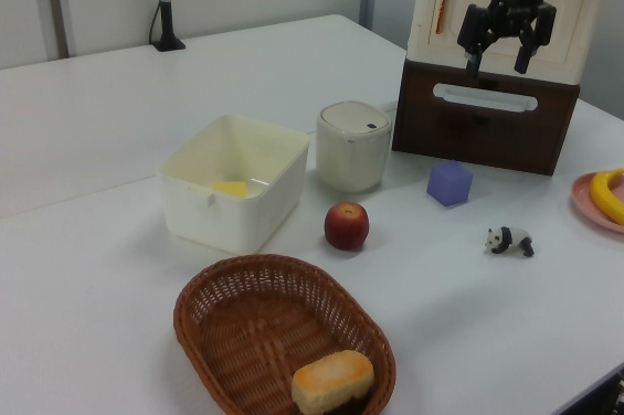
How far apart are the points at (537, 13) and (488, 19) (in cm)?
7.4
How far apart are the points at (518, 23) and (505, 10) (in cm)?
3.6
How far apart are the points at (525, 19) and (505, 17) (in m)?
0.03
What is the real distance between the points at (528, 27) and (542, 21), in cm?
4.0
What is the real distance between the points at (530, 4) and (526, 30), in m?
0.06
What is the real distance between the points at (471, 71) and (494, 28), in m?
0.07
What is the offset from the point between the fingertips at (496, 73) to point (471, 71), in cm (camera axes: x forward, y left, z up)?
-3.4, 4.4, -0.2
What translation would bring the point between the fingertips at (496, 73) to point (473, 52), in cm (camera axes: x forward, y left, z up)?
-5.2, 4.4, 2.2
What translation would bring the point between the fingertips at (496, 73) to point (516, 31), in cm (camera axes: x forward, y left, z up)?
-4.3, -1.9, 5.3
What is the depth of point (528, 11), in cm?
95.7
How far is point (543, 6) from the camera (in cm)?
98.4
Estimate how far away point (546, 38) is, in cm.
99.8
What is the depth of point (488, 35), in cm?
95.3
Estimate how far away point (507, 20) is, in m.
0.94
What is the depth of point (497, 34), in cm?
94.7
